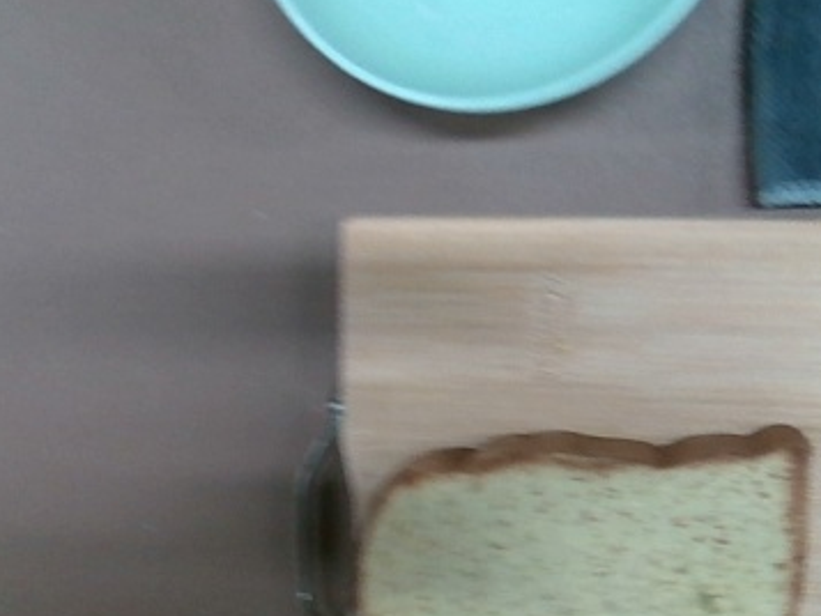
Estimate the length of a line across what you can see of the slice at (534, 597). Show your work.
Real size: about 13.9 cm
Opposite edges: (359, 593), (796, 603)
Size in the image = sqrt((796 - 359)^2 + (603 - 593)^2) = 437 px
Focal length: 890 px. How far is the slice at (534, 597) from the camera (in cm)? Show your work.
Distance from the camera = focal length * real size / size in the image = 890 * 13.9 / 437 = 28.3 cm
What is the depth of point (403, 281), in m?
0.30
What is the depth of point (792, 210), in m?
0.28
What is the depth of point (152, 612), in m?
0.35
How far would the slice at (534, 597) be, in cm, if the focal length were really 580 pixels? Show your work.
Distance from the camera = focal length * real size / size in the image = 580 * 13.9 / 437 = 18.4 cm
